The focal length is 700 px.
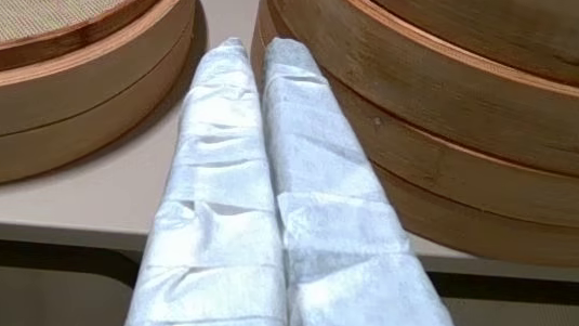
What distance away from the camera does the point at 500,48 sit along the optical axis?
0.272 meters

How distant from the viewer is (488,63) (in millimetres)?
278

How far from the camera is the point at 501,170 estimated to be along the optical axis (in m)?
0.312

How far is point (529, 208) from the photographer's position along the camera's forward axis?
0.327m

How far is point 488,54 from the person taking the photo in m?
0.277

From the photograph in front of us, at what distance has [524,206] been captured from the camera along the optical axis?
327 millimetres

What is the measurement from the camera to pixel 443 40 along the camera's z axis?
0.924 ft
